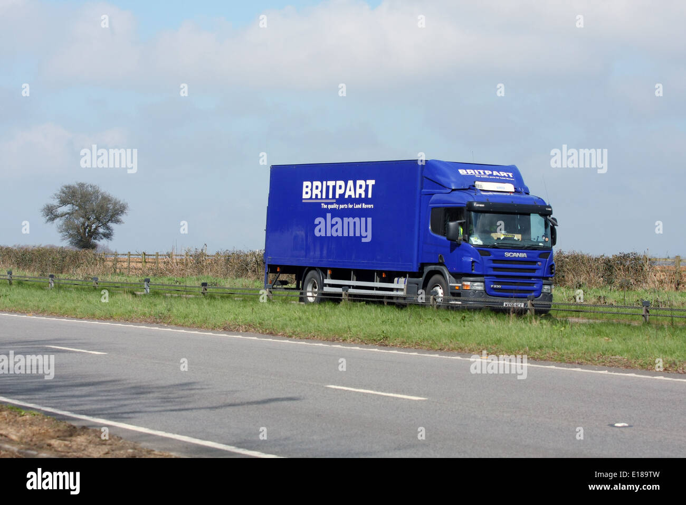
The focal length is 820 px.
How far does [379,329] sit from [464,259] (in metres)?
4.56

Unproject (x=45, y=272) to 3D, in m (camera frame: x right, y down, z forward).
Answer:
(-21.14, 1.40, 58.22)

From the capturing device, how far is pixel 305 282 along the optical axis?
2783 centimetres

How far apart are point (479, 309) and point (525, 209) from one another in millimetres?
3346

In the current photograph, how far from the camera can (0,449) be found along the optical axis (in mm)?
7094

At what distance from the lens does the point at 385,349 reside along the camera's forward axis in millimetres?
16750

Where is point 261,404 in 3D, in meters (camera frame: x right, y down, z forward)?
(-1.00, 1.86, 10.02)

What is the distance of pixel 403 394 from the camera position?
35.8 feet

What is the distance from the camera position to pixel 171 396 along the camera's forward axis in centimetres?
1062

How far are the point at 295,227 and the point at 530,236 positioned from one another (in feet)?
27.6

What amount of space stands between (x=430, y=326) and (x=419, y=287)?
17.5 feet

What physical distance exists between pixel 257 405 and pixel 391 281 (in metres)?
15.4

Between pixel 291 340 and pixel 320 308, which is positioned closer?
pixel 291 340

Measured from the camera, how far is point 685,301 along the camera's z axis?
26.8m

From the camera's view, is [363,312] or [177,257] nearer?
[363,312]

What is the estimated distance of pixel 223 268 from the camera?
4938cm

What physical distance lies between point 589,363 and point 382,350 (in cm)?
414

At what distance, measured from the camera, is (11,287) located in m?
37.8

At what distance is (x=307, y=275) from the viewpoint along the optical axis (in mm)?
27672

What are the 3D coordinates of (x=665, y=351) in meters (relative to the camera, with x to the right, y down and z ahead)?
(5.70, 1.74, 14.49)

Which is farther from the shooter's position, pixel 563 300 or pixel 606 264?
pixel 606 264
